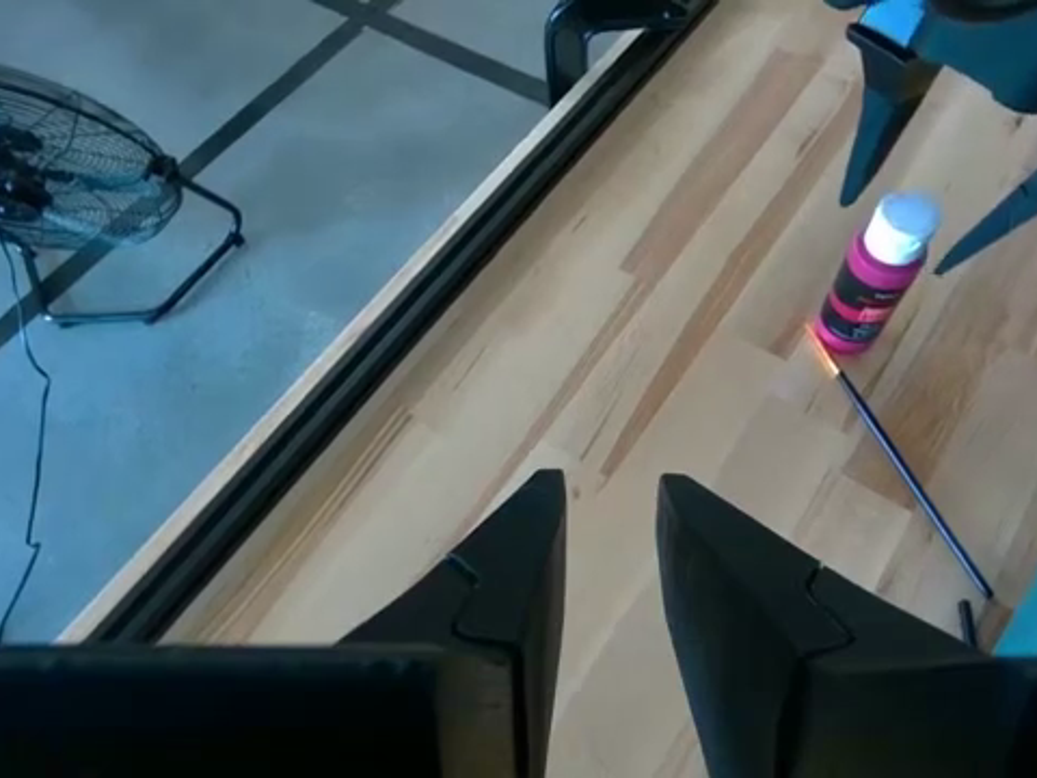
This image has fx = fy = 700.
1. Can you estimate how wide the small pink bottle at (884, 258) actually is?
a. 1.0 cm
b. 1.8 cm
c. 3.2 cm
c. 3.2 cm
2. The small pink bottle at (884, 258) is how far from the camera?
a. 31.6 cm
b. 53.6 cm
a. 31.6 cm
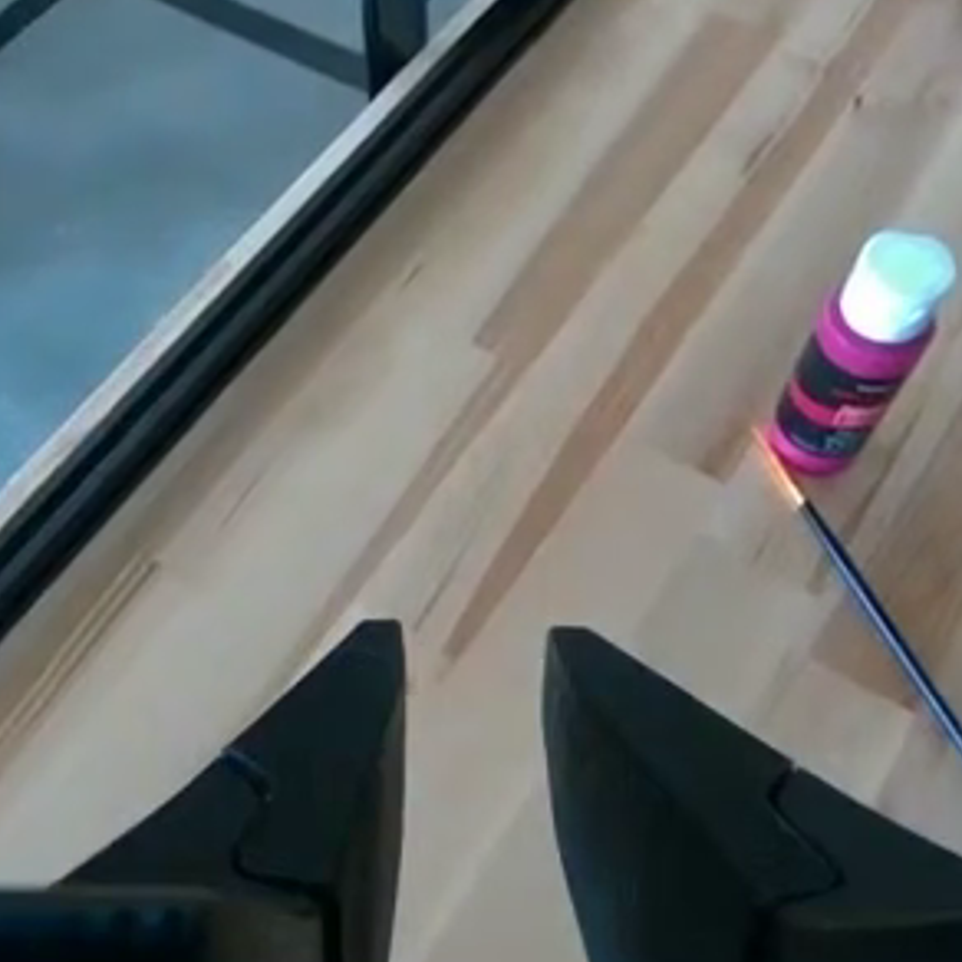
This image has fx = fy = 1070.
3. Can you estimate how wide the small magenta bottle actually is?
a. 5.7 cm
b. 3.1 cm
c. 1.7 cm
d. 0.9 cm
b. 3.1 cm
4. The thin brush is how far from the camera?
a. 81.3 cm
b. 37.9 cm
b. 37.9 cm
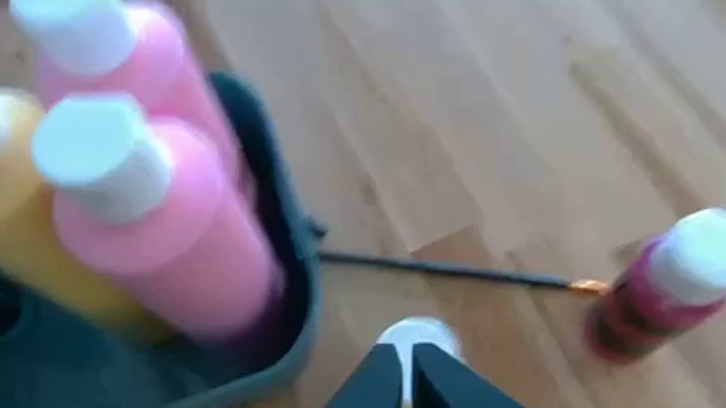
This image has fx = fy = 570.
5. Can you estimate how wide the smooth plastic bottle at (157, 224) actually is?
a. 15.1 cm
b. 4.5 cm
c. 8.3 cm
b. 4.5 cm
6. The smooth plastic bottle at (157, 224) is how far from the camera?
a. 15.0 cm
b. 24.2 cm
a. 15.0 cm
